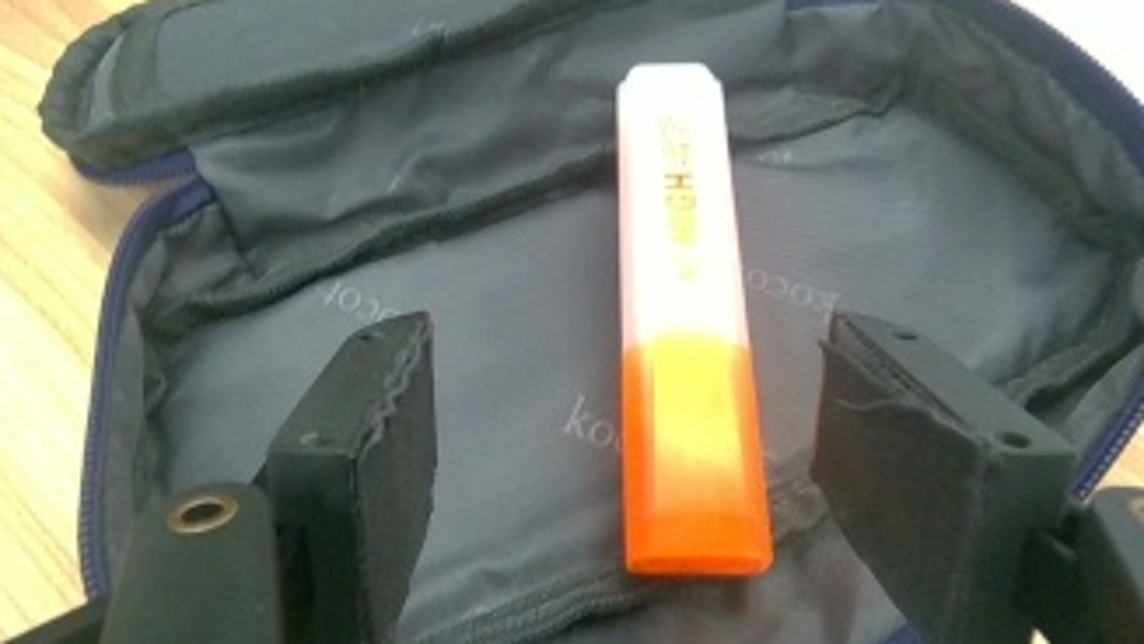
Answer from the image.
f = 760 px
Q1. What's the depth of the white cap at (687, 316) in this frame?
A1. The white cap at (687, 316) sits about 14.4 cm away.

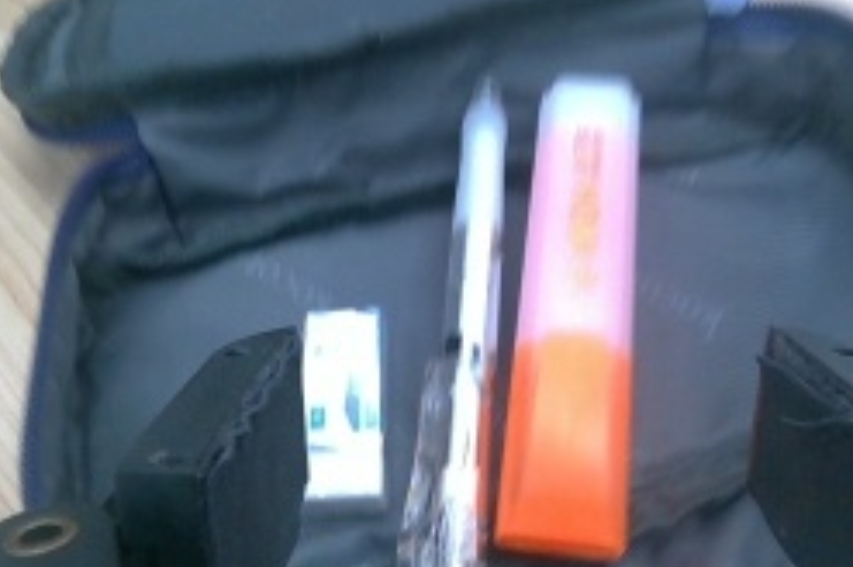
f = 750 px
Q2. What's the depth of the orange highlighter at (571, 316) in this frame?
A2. The orange highlighter at (571, 316) sits about 15.4 cm away.

